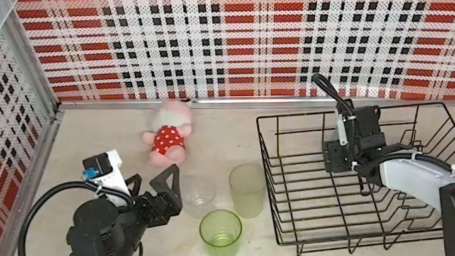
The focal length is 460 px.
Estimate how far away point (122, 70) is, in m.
1.21
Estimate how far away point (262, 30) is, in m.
1.13
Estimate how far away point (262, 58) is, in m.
1.20
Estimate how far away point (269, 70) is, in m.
1.24
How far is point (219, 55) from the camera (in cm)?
118.4
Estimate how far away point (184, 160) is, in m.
1.08
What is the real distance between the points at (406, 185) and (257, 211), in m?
0.38
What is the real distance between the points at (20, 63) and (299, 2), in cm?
68.6
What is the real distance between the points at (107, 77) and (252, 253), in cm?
62.0
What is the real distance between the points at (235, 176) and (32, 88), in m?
0.61
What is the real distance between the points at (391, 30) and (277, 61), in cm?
29.3
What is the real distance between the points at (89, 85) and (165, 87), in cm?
20.5
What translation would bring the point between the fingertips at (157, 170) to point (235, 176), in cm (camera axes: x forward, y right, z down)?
16.3, 13.0, 2.0
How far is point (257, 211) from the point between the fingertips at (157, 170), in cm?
29.8
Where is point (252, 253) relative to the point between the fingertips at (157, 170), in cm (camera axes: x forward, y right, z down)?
17.4, 16.5, 18.2
